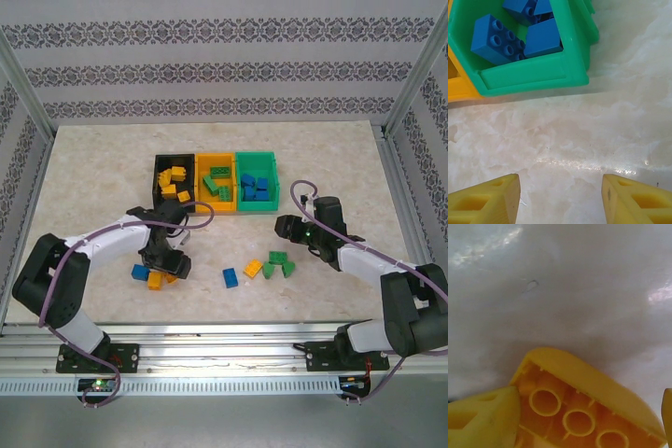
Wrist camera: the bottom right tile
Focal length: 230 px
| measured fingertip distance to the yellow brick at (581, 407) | 0.2 in |
